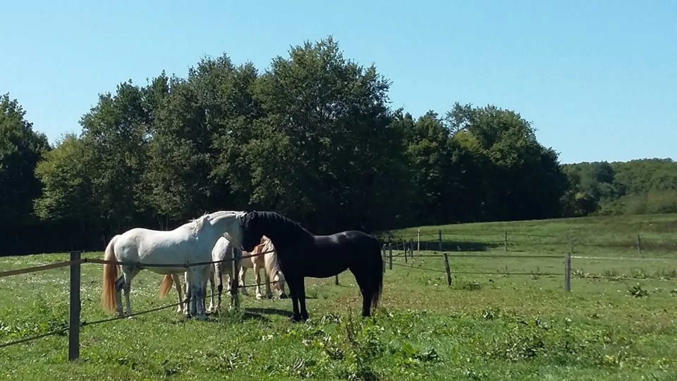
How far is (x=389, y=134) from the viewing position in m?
50.6

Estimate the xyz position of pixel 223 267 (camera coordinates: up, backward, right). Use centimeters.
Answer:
(-172, -1644, -256)

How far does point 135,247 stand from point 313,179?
33.5 metres

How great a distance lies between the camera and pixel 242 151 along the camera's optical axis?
160 feet

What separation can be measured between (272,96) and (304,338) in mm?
41192

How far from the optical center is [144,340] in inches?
411

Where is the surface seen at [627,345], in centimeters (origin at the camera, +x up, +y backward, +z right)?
(-206, -979, 385)

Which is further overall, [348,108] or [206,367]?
[348,108]

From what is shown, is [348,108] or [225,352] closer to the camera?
[225,352]

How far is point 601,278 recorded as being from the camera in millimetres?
26047

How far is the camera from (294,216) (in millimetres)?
49156

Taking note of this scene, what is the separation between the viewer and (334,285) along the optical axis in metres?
21.9

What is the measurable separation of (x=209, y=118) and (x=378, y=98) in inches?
496

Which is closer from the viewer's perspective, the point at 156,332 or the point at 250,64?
the point at 156,332

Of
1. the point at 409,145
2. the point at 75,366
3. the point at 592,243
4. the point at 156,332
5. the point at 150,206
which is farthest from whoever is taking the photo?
the point at 409,145

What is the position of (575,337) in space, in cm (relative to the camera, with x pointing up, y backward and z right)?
(-200, -998, 322)

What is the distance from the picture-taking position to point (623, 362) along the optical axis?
340 inches

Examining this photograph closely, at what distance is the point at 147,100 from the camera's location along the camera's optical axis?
68.9m

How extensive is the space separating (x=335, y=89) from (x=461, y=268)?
69.9 ft

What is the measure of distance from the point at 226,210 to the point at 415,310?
39.5 m

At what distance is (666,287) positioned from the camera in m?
23.9

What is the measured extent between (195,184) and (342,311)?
3834 centimetres

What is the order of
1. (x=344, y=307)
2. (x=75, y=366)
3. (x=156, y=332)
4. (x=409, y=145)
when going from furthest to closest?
(x=409, y=145) → (x=344, y=307) → (x=156, y=332) → (x=75, y=366)
